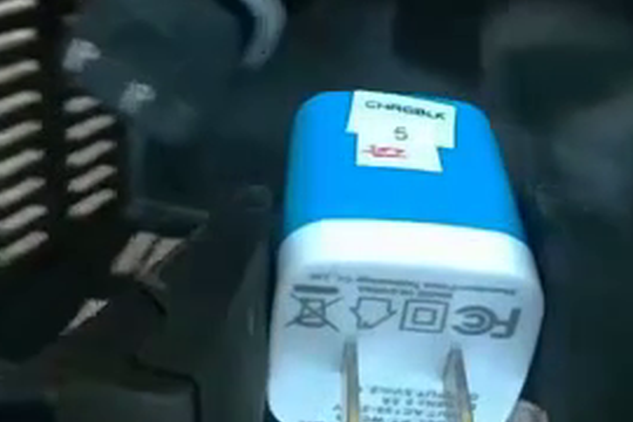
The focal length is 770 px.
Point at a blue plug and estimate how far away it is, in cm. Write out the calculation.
Location: (397, 263)
Endpoints: (277, 286), (543, 313)
Size in the image = √((543 - 277)² + (313 - 286)²) = 267 px
True size ≈ 3.0 cm
Distance = focal length · true size / size in the image = 770 · 3.0 / 267 = 8.7 cm
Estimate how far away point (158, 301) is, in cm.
7.1
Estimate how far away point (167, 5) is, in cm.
13.7
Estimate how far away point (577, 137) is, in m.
0.166
